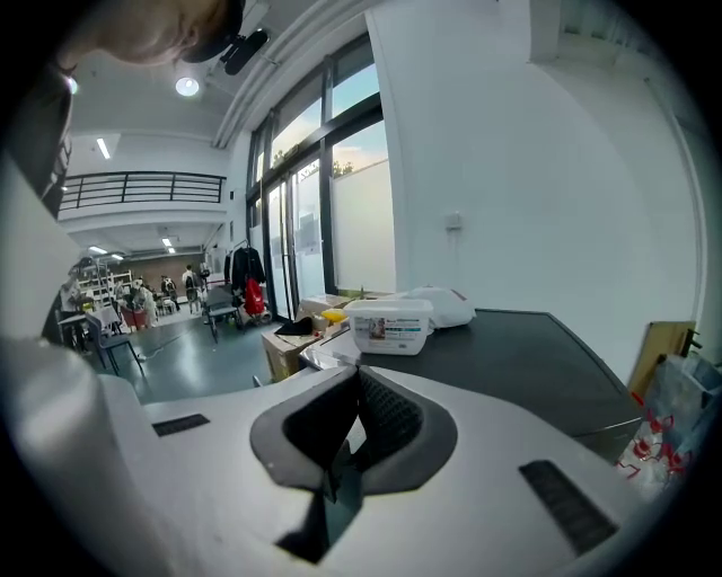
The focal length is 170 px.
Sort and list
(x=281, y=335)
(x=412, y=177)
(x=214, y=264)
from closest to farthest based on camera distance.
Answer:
(x=412, y=177) < (x=281, y=335) < (x=214, y=264)

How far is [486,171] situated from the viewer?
71.9 centimetres

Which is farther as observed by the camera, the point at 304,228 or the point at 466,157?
the point at 304,228

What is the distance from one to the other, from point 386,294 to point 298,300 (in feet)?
4.75

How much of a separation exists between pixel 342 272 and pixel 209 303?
2.21 meters

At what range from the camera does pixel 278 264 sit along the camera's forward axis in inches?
106.53

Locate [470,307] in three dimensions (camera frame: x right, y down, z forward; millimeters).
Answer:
(293, 67, 402)

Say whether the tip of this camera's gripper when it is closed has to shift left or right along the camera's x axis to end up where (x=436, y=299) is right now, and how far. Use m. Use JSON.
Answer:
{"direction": "right", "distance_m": 0.206}

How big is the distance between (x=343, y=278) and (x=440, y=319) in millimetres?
1549

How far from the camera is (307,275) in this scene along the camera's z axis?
226.0 centimetres

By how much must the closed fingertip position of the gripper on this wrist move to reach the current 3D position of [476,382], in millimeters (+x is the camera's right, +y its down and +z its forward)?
(181, 98, 98)

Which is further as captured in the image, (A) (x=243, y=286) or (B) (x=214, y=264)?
(B) (x=214, y=264)

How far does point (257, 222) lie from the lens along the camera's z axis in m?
3.16

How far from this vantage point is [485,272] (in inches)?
32.74

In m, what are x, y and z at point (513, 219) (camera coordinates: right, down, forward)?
(0.815, -0.333, 0.692)

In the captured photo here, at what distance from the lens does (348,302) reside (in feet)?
4.78

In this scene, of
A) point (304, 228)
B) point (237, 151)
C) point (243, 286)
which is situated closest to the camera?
point (304, 228)

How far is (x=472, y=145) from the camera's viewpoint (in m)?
0.72

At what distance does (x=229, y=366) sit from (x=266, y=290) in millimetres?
1652

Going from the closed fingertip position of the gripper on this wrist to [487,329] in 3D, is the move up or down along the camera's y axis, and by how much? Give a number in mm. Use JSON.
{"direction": "down", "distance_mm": 67}

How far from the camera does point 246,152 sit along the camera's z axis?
3085 millimetres

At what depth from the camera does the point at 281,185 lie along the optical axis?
236.3cm

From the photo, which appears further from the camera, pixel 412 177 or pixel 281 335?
pixel 281 335

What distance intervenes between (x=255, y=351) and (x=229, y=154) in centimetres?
537.6

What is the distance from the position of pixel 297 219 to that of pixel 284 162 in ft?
3.12

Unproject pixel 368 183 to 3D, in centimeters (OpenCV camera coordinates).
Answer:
(8.2, -97.2, 153.9)

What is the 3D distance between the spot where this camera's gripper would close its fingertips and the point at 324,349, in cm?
28.0
